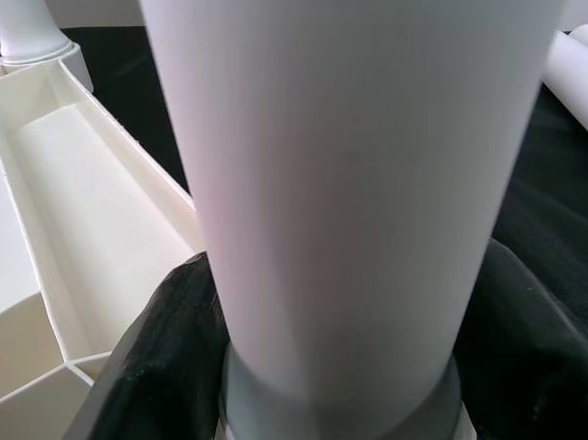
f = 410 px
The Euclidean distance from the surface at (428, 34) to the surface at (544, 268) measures twenty centimetres.
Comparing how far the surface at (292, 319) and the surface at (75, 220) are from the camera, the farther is the surface at (75, 220).
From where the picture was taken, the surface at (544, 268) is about twenty centimetres away.
